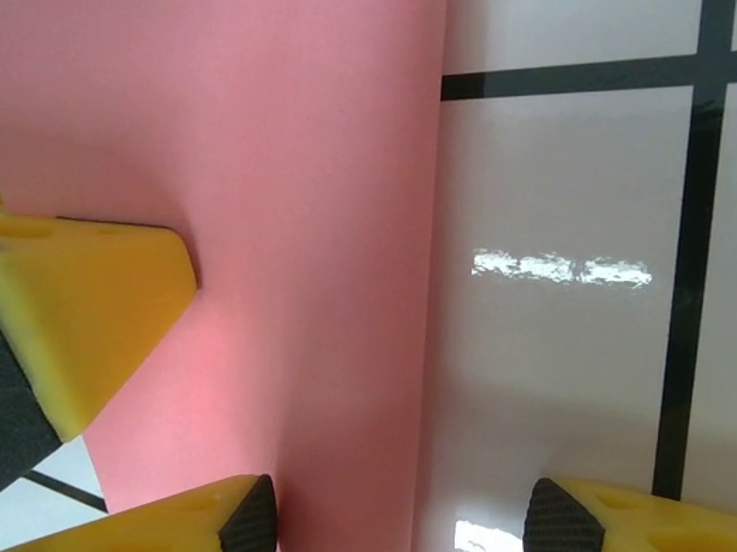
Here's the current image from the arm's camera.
Q: in the end effector's frame, how should the end effector translate to align with the pink sheet seen at 239,99, in m? Tell me briefly. Move the gripper 0.029 metres left and 0.060 metres up.
Is the pink sheet seen at 239,99 still farther away than 0.02 metres along the line the tool tip is pointing? Write 1 for yes and 0 for no. 1
